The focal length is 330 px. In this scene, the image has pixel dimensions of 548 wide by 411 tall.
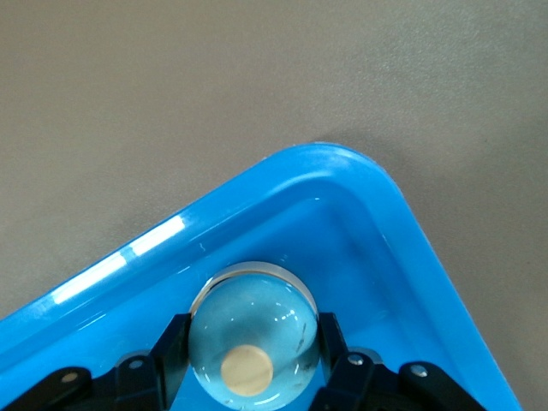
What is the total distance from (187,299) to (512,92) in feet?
0.604

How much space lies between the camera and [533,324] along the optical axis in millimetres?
160

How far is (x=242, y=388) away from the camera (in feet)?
0.404

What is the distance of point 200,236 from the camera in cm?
13.9

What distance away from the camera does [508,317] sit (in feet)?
0.529

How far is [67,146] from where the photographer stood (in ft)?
0.564

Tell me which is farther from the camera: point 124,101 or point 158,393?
point 124,101

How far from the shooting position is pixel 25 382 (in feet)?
0.619

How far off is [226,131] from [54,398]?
121 millimetres

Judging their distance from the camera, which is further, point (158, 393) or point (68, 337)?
point (68, 337)

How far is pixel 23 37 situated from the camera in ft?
0.547

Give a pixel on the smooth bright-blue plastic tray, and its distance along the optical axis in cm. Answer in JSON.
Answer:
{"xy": [410, 265], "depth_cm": 13.1}

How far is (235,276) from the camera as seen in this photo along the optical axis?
0.145 m

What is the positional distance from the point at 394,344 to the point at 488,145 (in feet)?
0.345

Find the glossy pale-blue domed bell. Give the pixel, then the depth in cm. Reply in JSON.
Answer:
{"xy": [251, 330], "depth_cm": 12.8}

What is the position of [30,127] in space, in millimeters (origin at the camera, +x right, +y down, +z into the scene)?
(-129, -42, 173)

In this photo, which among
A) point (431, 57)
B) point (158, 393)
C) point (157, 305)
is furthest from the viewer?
point (157, 305)

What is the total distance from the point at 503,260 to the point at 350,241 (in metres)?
0.074

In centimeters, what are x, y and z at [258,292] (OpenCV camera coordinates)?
(-0.7, 3.5, 13.5)
